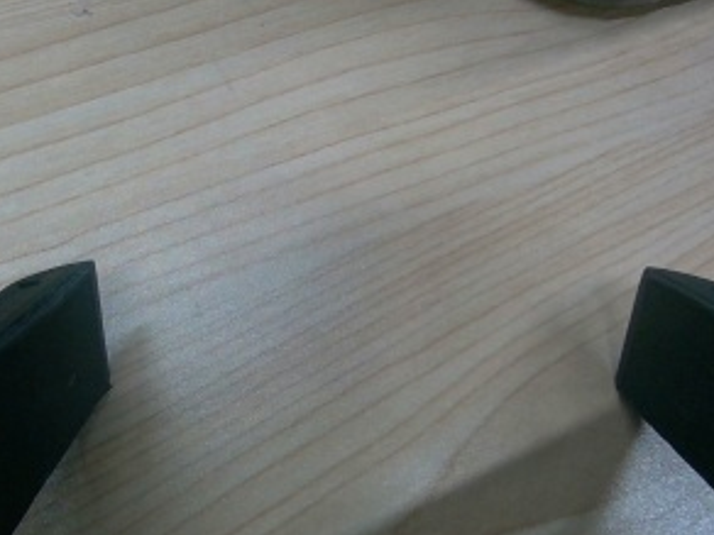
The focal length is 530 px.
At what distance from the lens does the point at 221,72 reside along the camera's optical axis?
128mm

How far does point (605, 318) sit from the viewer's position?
0.111 meters

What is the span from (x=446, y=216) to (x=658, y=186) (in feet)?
0.163

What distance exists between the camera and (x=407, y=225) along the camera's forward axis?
0.378ft

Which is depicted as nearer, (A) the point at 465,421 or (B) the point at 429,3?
(A) the point at 465,421

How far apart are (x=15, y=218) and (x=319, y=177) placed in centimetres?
6.6

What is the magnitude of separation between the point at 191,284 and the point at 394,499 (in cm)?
5.6

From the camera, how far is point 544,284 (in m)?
0.113

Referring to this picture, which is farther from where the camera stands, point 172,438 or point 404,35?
point 404,35

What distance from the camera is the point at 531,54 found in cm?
13.7

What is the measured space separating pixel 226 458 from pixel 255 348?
0.068 ft

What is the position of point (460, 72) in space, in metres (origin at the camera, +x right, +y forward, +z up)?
(0.025, 0.134, 0.048)

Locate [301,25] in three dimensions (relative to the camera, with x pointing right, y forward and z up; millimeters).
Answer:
(-14, 136, 63)

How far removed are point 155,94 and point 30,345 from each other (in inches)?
3.13

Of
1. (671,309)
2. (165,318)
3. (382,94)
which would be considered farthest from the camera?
(382,94)

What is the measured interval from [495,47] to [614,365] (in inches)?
3.24

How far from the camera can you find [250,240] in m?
0.111

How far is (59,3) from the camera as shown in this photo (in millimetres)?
134

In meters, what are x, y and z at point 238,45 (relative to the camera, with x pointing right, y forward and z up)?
(-0.030, 0.132, 0.056)

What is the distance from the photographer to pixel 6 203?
0.109 m

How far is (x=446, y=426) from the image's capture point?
0.099 meters

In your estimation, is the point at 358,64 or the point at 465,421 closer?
the point at 465,421

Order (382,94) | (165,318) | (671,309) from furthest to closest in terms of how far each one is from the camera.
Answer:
(382,94) > (165,318) > (671,309)
